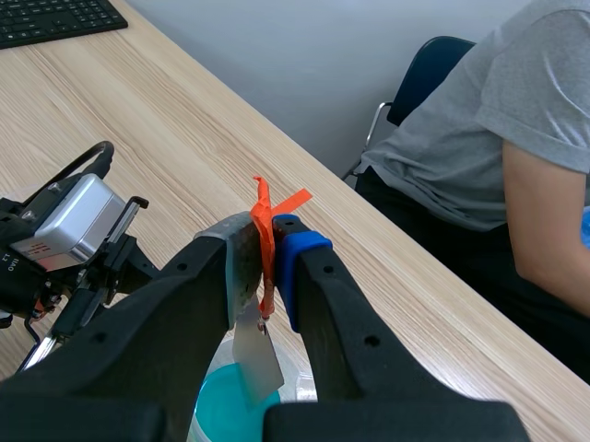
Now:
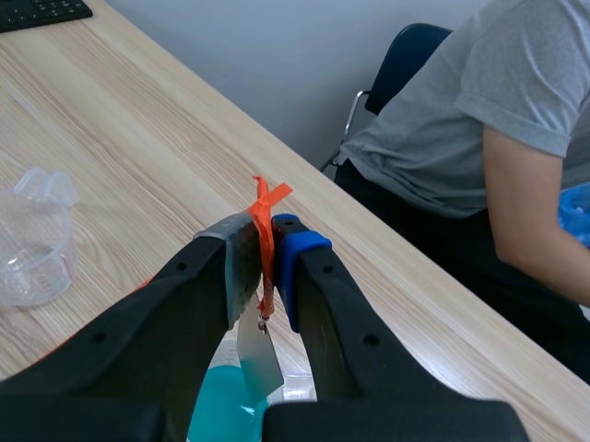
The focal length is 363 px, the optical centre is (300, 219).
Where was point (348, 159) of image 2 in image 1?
[369, 167]
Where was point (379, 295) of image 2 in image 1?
[394, 303]
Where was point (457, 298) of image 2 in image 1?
[474, 311]
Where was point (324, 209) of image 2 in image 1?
[342, 216]
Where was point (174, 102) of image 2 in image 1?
[200, 109]
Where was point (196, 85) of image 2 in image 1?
[222, 92]
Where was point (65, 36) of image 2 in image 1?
[102, 45]
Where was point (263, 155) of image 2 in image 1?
[284, 161]
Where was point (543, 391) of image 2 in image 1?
[562, 411]
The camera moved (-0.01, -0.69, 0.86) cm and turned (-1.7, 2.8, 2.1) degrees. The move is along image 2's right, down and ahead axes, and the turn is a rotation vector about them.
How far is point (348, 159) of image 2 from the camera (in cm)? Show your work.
Match in image 1: (369, 167)
Lens distortion: small
With the camera's turn undone = (369, 167) rotated by (1.7, -2.8, -2.1) degrees = (349, 154)
Shift in y = 154 - 159 = -5 px, too small to triangulate
Depth ≈ 84.7 cm
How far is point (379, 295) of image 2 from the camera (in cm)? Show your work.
Match in image 1: (394, 303)
Lens distortion: small
With the camera's turn undone = (394, 303) rotated by (1.7, -2.8, -2.1) degrees = (378, 288)
Shift in y = 288 - 295 = -7 px, too small to triangulate
Depth ≈ 46.8 cm
